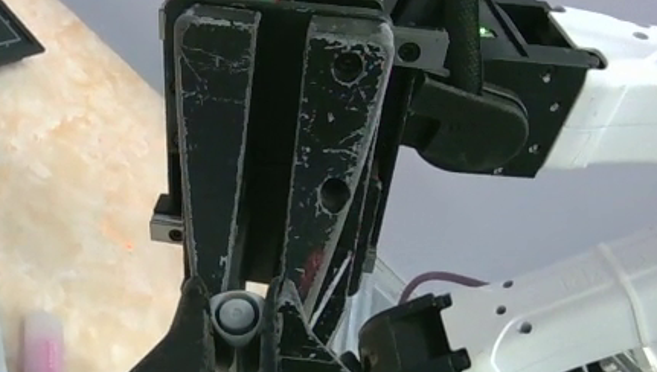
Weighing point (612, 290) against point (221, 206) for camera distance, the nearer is point (221, 206).
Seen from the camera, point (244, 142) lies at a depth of 7 inches.
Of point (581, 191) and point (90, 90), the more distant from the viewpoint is point (581, 191).
